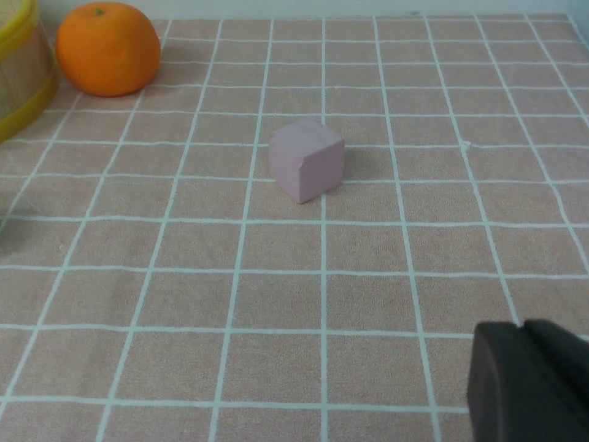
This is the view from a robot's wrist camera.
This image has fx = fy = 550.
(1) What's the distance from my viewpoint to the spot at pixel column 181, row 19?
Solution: About 56.0 centimeters.
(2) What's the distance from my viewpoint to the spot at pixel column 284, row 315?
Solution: About 29.2 centimeters.
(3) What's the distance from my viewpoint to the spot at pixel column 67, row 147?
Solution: About 40.3 centimeters.
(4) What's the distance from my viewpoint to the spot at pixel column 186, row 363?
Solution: About 27.2 centimeters.
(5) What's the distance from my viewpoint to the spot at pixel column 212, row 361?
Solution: About 27.2 centimeters.
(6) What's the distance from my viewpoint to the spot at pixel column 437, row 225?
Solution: About 34.1 centimeters.
